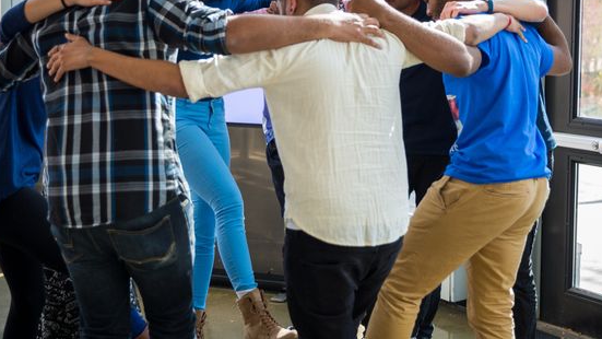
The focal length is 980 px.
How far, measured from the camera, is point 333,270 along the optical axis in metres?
2.25

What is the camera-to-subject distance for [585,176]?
3.99m

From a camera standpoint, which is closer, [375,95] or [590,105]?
[375,95]

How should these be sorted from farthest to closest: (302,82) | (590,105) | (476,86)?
(590,105), (476,86), (302,82)

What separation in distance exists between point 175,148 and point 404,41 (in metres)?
0.63

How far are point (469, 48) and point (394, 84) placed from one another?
311 mm

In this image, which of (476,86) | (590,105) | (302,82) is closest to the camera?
(302,82)

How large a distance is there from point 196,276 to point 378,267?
127 cm

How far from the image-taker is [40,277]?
305 cm

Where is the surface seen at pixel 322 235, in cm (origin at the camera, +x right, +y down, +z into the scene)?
(5, 15, 223)

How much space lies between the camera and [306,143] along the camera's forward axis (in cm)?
222

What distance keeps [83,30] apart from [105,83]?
0.14 meters

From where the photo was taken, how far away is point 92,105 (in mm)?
2309

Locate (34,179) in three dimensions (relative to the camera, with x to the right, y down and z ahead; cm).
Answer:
(-80, 3, 298)

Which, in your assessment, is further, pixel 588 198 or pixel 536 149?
pixel 588 198

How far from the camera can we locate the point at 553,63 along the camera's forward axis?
290cm

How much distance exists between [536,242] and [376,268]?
203 centimetres

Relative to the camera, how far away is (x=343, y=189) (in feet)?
7.24

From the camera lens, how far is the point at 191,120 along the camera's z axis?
342cm

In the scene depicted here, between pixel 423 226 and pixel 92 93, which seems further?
pixel 423 226

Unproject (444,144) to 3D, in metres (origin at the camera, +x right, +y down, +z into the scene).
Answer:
(0.50, -0.09, 3.44)

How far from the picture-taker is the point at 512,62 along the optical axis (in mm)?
2659

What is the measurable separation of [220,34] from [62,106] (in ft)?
1.38
